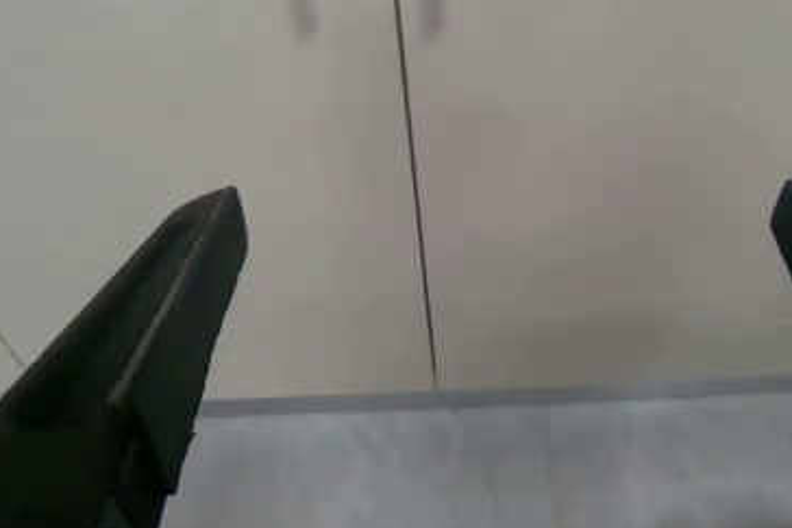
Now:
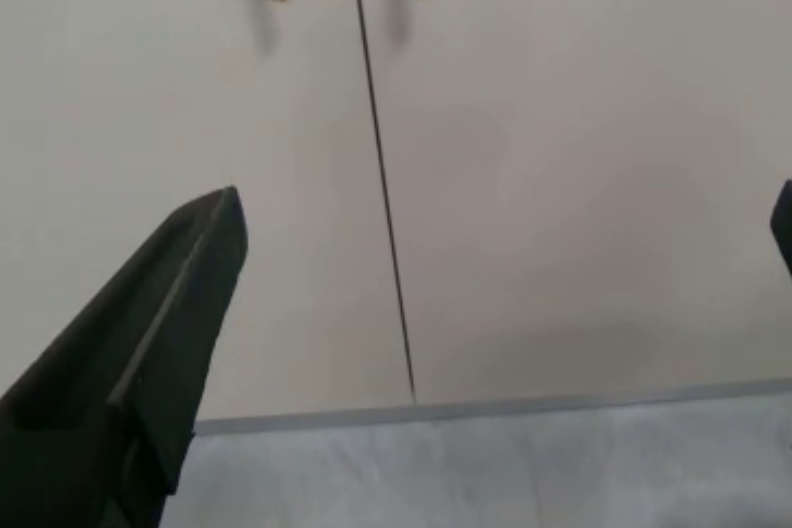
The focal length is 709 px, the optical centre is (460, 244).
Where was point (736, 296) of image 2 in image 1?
[758, 291]
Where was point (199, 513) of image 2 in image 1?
[222, 492]
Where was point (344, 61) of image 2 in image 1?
[378, 48]
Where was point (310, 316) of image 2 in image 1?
[336, 299]
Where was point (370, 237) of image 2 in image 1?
[398, 223]
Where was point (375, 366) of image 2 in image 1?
[398, 351]
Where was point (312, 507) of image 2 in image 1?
[332, 489]
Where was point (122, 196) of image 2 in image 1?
[160, 177]
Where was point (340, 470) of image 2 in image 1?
[361, 454]
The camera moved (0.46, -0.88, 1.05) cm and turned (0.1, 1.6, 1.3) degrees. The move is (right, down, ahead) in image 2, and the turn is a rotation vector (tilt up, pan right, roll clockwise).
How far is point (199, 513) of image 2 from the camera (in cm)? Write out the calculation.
Match in image 1: (222, 492)
Lens distortion: small
Without the rotation = (222, 492) rotated by (-0.1, -1.6, -1.3) degrees = (205, 501)
Shift in y = 501 - 513 = -12 px
Pixels from centre = 501 - 244 = 257 px
Depth = (focal length * move down - pixels from centre * move ahead) / shift = (709 * (-0.88) - 257 * 1.05) / (-12) = (-623.92 - 269.85) / (-12) = -893.77 / (-12) = 74.5 cm
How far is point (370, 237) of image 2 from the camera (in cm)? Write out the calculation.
Match in image 1: (398, 223)
Lens distortion: small
Without the rotation = (398, 223) rotated by (-0.1, -1.6, -1.3) degrees = (378, 226)
Shift in y = 226 - 237 = -11 px
Pixels from centre = 226 - 244 = -18 px
Depth = (focal length * move down - pixels from centre * move ahead) / shift = (709 * (-0.88) - (-18) * 1.05) / (-11) = (-623.92 - (-18.9)) / (-11) = -605.02 / (-11) = 55.0 cm
